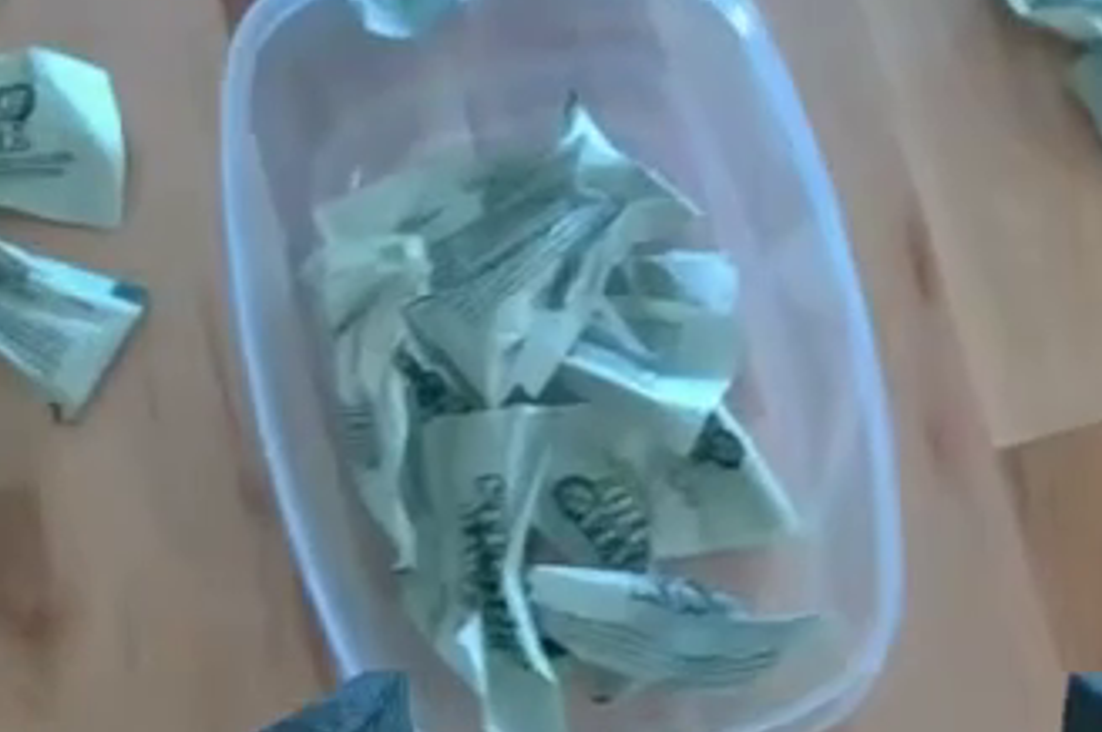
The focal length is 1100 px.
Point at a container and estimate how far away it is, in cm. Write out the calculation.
Location: (613, 18)
Edges: (261, 429), (858, 280)
Apparent size = √((858 - 261)² + (429 - 280)²) = 615 px
Physical size ≈ 12.6 cm
Depth = focal length · physical size / apparent size = 1100 · 12.6 / 615 = 22.5 cm
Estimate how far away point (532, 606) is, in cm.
20.1
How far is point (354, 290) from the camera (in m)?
0.218
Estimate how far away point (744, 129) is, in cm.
23.0
